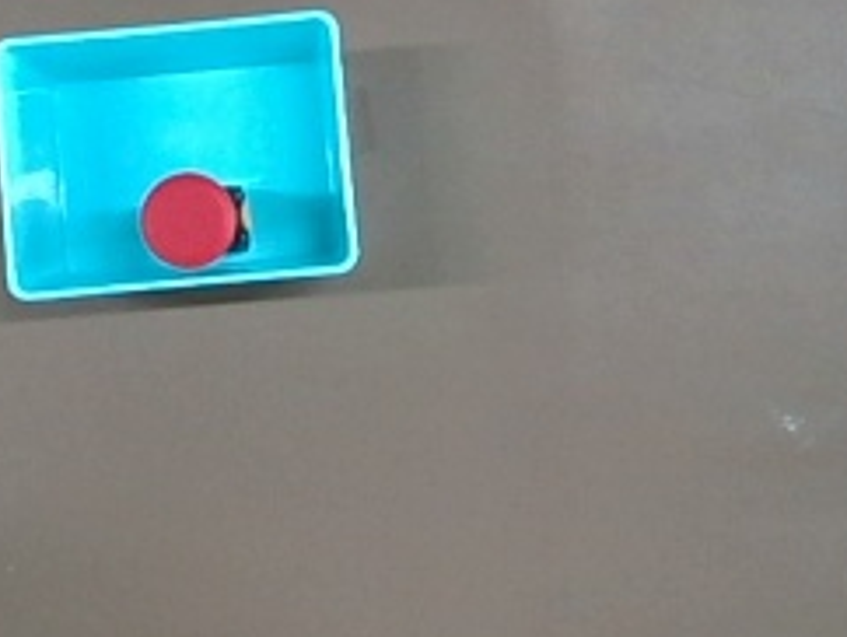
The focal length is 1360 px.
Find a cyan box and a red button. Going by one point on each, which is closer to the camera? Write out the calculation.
Cyan box: pixel (61, 120), depth ≈ 62.6 cm
Red button: pixel (190, 222), depth ≈ 54.1 cm
Compare the depths: 54.1 < 62.6
Closer to the camera: red button
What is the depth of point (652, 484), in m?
0.617
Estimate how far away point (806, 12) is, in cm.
62.5
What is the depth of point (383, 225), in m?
0.623
